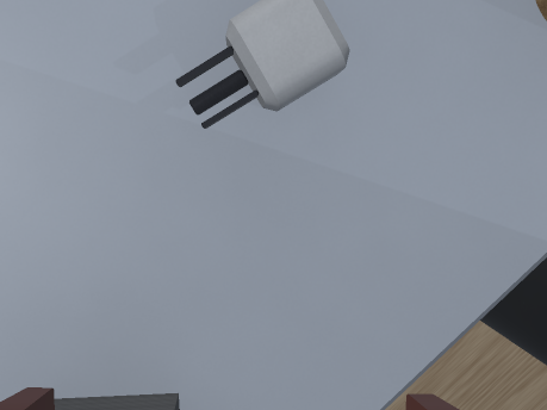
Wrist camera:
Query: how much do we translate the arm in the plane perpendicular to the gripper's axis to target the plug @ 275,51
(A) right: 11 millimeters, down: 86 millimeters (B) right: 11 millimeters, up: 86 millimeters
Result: B
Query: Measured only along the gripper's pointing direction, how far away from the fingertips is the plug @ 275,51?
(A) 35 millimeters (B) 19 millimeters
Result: B
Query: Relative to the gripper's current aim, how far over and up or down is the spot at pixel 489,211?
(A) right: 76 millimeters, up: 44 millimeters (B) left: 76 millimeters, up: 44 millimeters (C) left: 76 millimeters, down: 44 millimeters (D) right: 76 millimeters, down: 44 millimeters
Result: A
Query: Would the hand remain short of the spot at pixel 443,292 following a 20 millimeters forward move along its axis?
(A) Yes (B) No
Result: A
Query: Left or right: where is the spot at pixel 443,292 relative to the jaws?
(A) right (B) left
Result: A
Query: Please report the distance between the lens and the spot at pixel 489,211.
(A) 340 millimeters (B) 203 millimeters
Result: B
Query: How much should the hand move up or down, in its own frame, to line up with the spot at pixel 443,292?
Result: Up: 19 millimeters.
